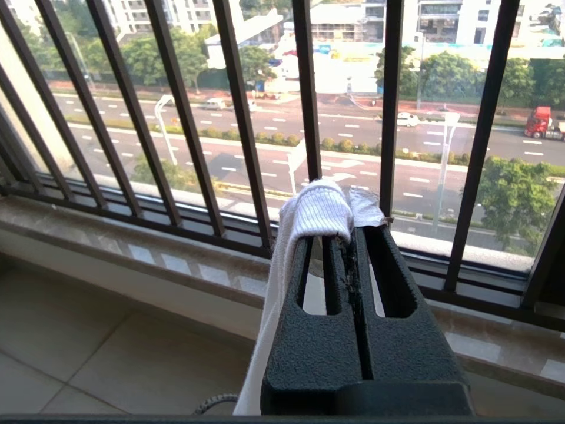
Operator: How far would I have to move to get from the point at [178, 105] to the point at [16, 57] in a straight line? I need it in cm. Just the number.
Robot: 56.6
Operator: Quick sanity check: the point at [304, 88] more than 100 cm out from the camera? Write 1 for yes and 0 for no.
Robot: 0
Operator: What's the distance from my viewpoint to the point at [151, 287]? I need it in cm. Just the number.
Robot: 115.5
Operator: Along the viewing direction, how far away is the point at [382, 41]? I need it in cm. Just the number.
Robot: 54.3
Operator: Farther one, the point at [178, 105] or the point at [501, 300]?
Robot: point at [178, 105]
Operator: Please tell me the depth of the point at [16, 57] as seen from the camera. I need it in cm. Just the number.
Robot: 103.6
Operator: Please estimate how far the point at [382, 41] lies from the point at [304, 88]. I need it in cm. Just the number.
Robot: 14.1
